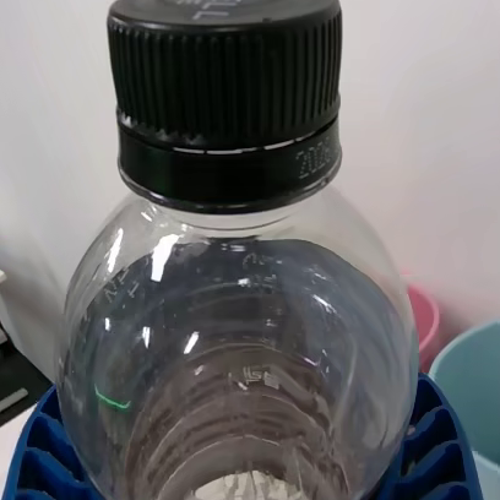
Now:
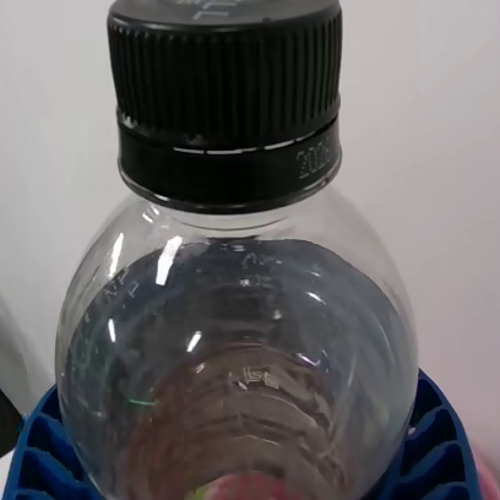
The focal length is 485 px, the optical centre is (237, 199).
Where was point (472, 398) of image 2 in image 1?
[421, 262]
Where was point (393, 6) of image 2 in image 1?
[367, 35]
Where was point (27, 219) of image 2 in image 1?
[88, 191]
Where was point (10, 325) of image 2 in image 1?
[55, 293]
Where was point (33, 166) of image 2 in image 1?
[101, 145]
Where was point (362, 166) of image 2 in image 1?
[353, 125]
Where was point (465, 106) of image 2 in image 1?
[405, 88]
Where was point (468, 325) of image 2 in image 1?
[416, 214]
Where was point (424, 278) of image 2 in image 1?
[390, 190]
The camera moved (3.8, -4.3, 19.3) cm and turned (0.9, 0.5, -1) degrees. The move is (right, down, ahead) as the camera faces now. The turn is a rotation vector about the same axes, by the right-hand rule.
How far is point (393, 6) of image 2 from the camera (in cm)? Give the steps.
Match in image 1: (367, 35)
Lens distortion: small
Corrected for the turn = (367, 35) rotated by (-0.9, -0.5, 1) degrees = (365, 46)
Parallax in y = 46 - 6 = 40 px
Pixels from centre = 46 - 199 = -153 px
Depth = (focal length * move down - pixels from centre * move ahead) / parallax = (485 * (-4.3) - (-153) * 19.3) / 40 = (-2085.5 - (-2952.9)) / 40 = 867.4 / 40 = 21.7 cm
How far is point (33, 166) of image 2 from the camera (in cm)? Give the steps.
Match in image 1: (101, 145)
Lens distortion: small
Corrected for the turn = (101, 145) rotated by (-0.9, -0.5, 1) degrees = (98, 150)
Parallax in x = 98 - 33 = 65 px
Pixels from centre = 98 - 237 = -139 px
Depth = (focal length * move right - pixels from centre * move ahead) / parallax = (485 * 3.8 - (-139) * 19.3) / 65 = (1843 - (-2682.7)) / 65 = 4525.7 / 65 = 69.6 cm
